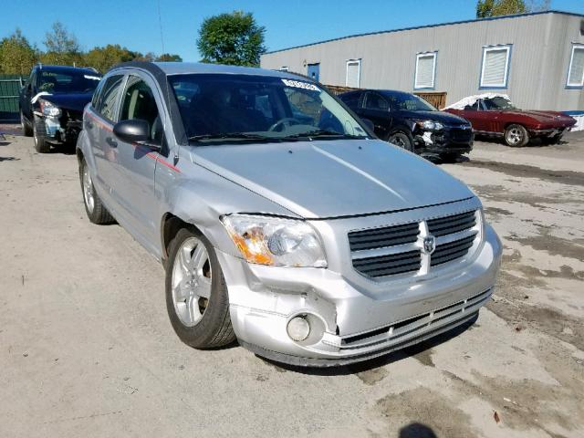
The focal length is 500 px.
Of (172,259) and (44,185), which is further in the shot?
(44,185)

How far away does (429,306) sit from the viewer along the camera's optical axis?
8.45 feet

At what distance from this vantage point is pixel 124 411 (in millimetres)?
2465

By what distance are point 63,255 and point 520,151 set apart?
529 inches

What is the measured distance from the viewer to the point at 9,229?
533cm

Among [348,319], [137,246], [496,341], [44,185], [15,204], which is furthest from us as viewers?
[44,185]

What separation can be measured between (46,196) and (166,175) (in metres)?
4.51

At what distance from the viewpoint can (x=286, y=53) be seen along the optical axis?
3606 centimetres

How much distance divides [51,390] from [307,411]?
4.45 ft

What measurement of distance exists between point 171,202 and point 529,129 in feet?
48.0

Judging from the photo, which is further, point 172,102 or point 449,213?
point 172,102

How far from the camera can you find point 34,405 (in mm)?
2494

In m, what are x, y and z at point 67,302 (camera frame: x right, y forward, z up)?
(-1.64, 3.64, -0.61)

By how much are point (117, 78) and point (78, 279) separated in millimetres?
1916

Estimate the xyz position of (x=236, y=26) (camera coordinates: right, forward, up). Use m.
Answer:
(-6.83, 61.47, 23.77)

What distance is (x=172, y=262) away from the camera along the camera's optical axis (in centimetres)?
312

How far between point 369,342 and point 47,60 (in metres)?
52.8

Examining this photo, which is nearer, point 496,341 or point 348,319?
point 348,319

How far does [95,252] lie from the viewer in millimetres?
4691

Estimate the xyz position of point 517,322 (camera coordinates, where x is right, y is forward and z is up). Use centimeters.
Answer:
(161, 354, -74)

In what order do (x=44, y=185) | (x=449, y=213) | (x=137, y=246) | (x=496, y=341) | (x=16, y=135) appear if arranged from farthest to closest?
1. (x=16, y=135)
2. (x=44, y=185)
3. (x=137, y=246)
4. (x=496, y=341)
5. (x=449, y=213)

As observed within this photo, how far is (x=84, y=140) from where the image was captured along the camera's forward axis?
5.37 meters

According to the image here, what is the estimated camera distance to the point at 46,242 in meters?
4.96
